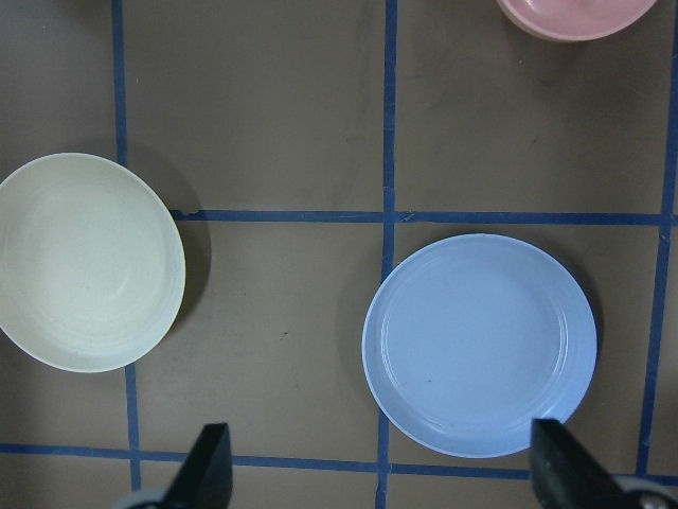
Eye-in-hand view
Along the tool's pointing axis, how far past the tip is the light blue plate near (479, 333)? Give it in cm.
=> 28.3 cm
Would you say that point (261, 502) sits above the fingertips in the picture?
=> No
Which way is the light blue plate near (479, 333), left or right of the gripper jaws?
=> Right
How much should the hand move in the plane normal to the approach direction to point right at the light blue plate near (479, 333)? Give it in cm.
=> 11.2 cm right, 4.5 cm down
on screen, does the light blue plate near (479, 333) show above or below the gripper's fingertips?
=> Above
